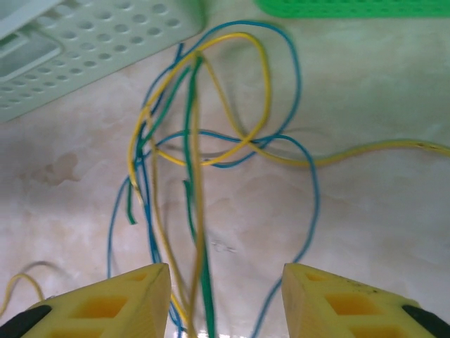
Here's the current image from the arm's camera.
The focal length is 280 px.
Pulling the green basket located at (333,10) toward the side edge of the photo it's closest to: right or left?
Answer:
right
If you covered the left half of this photo with your hand, would most of the green basket located at (333,10) still be visible?
Answer:
yes
